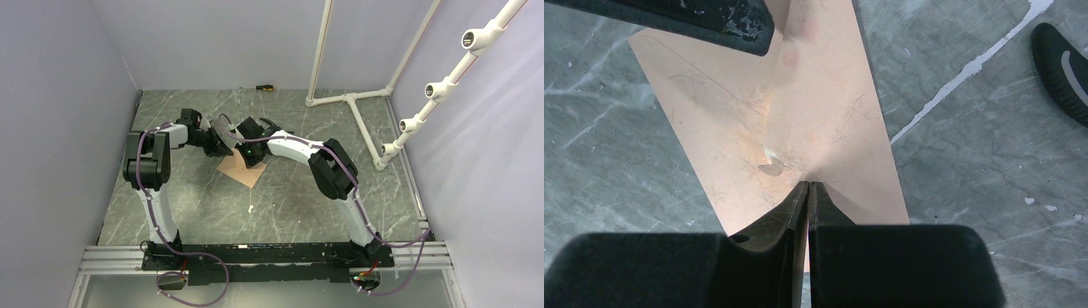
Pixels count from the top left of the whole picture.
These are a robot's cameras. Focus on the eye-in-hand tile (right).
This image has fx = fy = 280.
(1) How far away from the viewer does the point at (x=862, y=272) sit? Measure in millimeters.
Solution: 31 millimeters.
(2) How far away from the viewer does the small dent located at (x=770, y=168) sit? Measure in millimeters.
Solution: 154 millimeters.
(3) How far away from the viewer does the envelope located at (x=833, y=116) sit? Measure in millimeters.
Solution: 137 millimeters.
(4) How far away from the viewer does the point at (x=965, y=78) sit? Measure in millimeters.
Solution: 121 millimeters.
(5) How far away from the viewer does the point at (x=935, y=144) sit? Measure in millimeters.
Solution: 134 millimeters.
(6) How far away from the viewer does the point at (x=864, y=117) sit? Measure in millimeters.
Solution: 135 millimeters.
